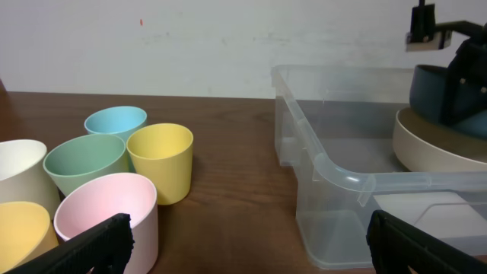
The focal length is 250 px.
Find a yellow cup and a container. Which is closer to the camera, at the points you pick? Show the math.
Yellow cup: at (160, 144), depth: about 33.2 cm
Container: at (338, 103), depth: about 41.3 cm
Comparison: 33.2 < 41.3
Closer: yellow cup
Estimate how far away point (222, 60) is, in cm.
55.9
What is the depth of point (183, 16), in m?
0.511
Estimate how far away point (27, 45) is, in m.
0.547
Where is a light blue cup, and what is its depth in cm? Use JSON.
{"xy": [119, 121], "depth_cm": 35.9}
